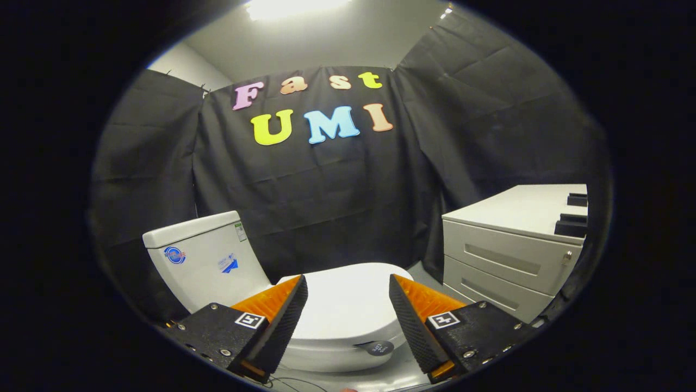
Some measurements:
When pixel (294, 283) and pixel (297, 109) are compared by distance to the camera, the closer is pixel (294, 283).
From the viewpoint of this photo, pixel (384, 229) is 1134mm away.
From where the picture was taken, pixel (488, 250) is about 286mm away.
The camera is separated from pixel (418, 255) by 1178mm.
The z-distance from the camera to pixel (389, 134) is 1223mm.
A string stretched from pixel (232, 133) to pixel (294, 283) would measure 1386mm.
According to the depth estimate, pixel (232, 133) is 998mm from the camera.
